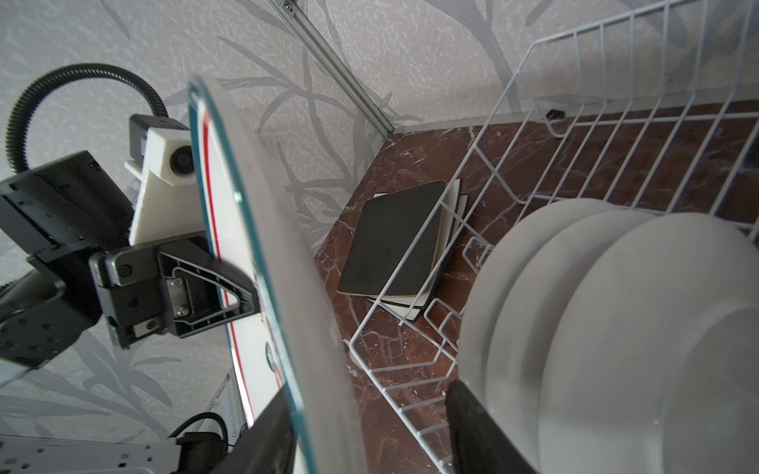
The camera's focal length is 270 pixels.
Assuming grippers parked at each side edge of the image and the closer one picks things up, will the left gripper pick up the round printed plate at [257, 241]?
yes
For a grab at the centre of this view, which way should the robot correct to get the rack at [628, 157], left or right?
right
